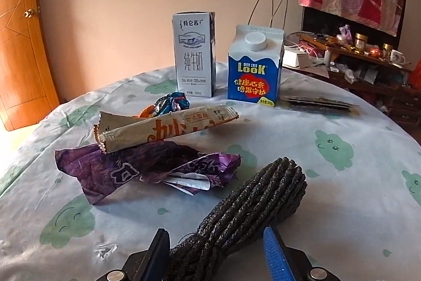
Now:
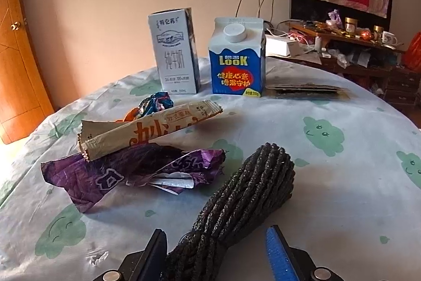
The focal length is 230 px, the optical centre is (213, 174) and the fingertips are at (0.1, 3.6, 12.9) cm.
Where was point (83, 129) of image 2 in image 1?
[101, 121]
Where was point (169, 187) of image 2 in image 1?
[184, 186]
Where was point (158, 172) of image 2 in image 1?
[174, 171]
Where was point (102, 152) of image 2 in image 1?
[119, 146]
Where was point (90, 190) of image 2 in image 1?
[103, 182]
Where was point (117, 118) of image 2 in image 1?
[132, 113]
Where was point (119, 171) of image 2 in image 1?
[135, 166]
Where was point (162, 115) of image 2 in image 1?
[180, 115]
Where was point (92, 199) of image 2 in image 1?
[104, 191]
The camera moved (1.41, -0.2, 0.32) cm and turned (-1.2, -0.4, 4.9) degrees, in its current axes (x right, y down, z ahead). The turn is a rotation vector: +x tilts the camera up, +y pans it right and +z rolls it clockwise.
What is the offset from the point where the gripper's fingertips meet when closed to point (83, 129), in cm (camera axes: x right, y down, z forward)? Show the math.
Match in image 1: (101, 121)
Lens distortion: too large to triangulate
Estimated depth ≈ 17.6 cm
Right of the camera ≈ -11.5 cm
Down from the camera ≈ -4.0 cm
Offset = (right, down, depth) - fingertips = (-11.5, -4.0, 17.6) - (0.1, 3.6, 12.9) = (-11.6, -7.6, 4.7) cm
Between the fingers? no
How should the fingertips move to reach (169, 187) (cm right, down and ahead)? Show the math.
Match in image 1: (184, 186)
Lens distortion: small
Without the rotation = (184, 186) rotated by (1.2, 0.4, -4.9) degrees = (187, 184)
Parallax in x = 187 - 169 = 18 px
Pixels from centre = 187 - 213 = -26 px
Depth = (focal length * move right - pixels from centre * move ahead) / parallax = (230 * 1.41 - (-26) * 0.32) / 18 = (324.3 - (-8.32)) / 18 = 332.62 / 18 = 18.5 cm
Right of the camera = (x - centre x) * depth / focal length = (169 - 213) * 18.5 / 230 = -3.5 cm
Down from the camera = (y - centre y) * depth / focal length = (187 - 174) * 18.5 / 230 = 1.0 cm
Offset = (right, down, depth) - fingertips = (-3.5, 1.0, 18.5) - (0.1, 3.6, 12.9) = (-3.6, -2.6, 5.6) cm
Between the fingers? no
